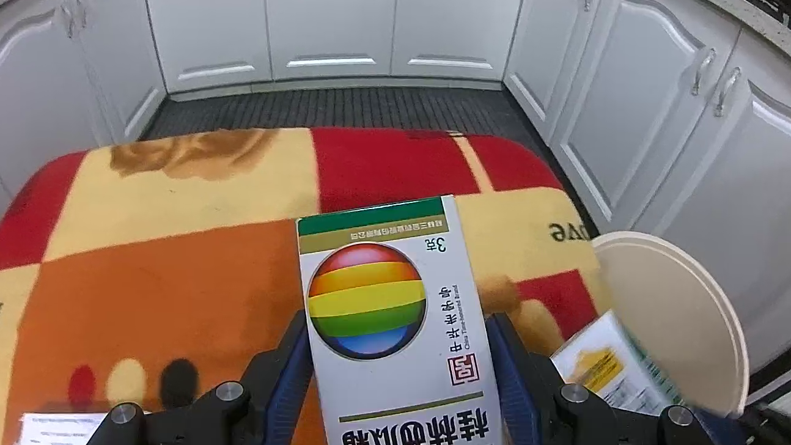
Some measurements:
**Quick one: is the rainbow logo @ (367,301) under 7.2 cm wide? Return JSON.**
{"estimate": true}

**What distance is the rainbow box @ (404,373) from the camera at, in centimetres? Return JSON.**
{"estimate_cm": 9.6}

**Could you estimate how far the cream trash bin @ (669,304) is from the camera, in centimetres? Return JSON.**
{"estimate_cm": 38.8}

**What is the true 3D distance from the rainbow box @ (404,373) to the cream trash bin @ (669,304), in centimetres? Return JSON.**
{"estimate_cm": 45.5}

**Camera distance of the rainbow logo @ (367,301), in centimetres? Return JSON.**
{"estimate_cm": 10.2}

